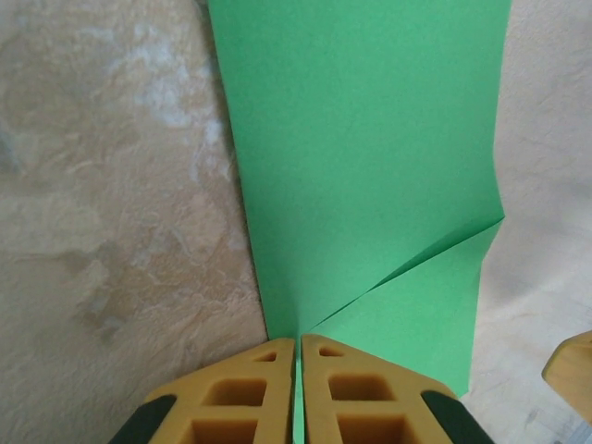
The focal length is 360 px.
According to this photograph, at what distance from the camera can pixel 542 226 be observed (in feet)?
0.576

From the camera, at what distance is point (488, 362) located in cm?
18.6

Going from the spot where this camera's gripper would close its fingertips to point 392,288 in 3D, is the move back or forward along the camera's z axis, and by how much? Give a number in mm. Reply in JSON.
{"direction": "forward", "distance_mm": 18}

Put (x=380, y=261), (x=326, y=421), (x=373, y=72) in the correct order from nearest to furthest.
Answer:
(x=326, y=421) → (x=373, y=72) → (x=380, y=261)

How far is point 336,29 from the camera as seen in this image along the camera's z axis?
7.4cm

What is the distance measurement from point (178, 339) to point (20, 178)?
41 millimetres

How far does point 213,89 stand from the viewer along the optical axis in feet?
0.207

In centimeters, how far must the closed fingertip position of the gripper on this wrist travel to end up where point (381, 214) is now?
4.3

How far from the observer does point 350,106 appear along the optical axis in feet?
0.269

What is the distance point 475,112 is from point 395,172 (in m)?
0.039

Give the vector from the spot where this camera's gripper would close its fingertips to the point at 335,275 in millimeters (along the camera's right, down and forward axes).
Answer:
(10, -20, 1)

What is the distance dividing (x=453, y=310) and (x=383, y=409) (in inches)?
3.78

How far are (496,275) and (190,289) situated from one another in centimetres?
14.2

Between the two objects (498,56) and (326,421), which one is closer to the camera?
(326,421)

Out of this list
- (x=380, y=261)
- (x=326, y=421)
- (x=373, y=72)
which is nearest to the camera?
(x=326, y=421)

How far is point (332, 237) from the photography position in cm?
9.1

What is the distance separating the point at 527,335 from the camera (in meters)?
0.213

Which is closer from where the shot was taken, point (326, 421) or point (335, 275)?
point (326, 421)

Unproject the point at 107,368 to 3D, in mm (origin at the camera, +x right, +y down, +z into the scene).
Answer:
(-34, 28, 66)

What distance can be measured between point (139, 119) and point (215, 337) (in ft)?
0.156

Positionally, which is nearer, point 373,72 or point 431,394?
point 431,394

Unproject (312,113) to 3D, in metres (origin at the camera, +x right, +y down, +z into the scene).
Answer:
(0.004, -0.023, 0.076)

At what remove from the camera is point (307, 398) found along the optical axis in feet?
0.207

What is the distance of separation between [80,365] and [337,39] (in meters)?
0.080

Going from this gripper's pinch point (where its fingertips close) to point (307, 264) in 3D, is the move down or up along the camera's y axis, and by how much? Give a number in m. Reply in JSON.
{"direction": "up", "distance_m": 0.023}

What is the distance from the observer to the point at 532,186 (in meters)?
0.155

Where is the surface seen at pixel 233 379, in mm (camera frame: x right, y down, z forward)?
(-12, 32, 71)
